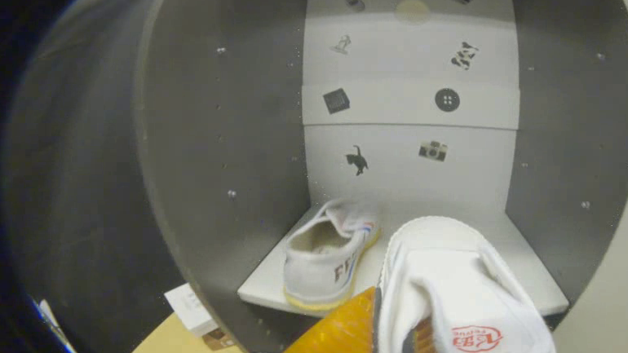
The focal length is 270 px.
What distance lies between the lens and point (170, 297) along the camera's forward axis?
1.605ft

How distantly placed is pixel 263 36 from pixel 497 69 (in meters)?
0.345

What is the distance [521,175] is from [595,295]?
0.258 metres

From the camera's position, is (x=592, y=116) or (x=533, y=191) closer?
(x=592, y=116)

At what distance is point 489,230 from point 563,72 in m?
0.279

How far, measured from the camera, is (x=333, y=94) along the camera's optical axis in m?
0.412

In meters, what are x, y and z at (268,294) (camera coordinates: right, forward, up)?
(-0.054, 0.251, -0.136)

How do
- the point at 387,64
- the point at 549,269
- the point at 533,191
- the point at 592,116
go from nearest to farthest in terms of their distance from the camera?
the point at 592,116 < the point at 549,269 < the point at 533,191 < the point at 387,64

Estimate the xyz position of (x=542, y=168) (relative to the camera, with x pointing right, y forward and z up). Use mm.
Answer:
(280, 243, 17)

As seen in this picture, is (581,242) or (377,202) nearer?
(581,242)

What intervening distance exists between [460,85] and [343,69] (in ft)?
0.605

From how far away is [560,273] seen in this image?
17.0 cm

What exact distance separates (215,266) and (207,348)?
426 millimetres

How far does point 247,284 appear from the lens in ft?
0.892

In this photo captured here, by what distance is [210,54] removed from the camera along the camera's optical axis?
218 mm

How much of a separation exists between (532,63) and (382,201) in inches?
13.91

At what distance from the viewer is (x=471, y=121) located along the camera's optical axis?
35.0 centimetres

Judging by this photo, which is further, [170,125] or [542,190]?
[542,190]

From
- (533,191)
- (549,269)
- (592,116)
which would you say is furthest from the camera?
(533,191)

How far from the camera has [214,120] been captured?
244 millimetres

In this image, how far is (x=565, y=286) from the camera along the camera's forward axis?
0.154 metres

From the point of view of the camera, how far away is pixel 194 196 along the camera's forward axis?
0.733 ft

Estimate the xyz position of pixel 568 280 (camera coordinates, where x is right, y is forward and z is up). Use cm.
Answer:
(24.1, 15.2, -11.8)
